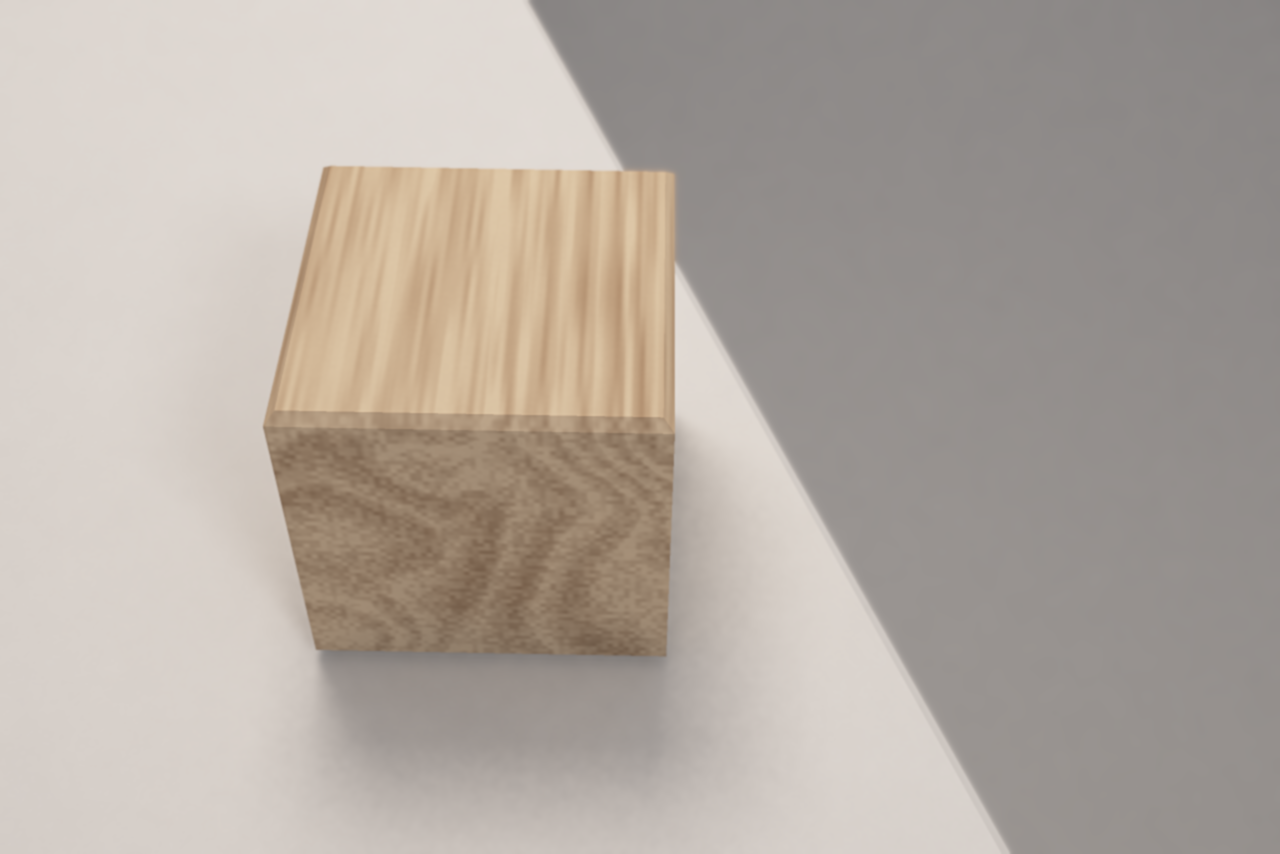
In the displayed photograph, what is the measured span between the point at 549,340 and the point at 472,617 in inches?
1.68

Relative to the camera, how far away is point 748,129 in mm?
1833

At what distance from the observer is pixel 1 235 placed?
0.29 meters

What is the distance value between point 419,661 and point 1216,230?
1647 mm

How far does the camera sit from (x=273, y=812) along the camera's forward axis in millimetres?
210

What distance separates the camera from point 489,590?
0.21 m

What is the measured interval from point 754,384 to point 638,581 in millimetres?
1356

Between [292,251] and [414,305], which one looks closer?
[414,305]

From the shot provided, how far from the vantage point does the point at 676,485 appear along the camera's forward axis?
0.815 ft

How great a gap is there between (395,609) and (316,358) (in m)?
0.04

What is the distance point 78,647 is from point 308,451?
2.27 inches

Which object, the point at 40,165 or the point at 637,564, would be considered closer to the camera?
the point at 637,564

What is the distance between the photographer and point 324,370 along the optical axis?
196 mm

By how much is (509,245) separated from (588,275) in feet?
0.04

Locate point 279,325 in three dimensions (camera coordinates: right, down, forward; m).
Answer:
(-0.060, -0.017, 0.271)

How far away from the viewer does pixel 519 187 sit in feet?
0.72

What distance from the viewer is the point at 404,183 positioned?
0.722 ft

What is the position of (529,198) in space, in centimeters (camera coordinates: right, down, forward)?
(-1.5, -3.1, 21.8)

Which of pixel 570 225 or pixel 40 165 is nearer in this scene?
pixel 570 225

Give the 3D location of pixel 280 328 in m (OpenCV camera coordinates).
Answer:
(-0.060, -0.016, 0.271)

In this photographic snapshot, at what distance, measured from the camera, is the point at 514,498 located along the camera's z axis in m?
0.20
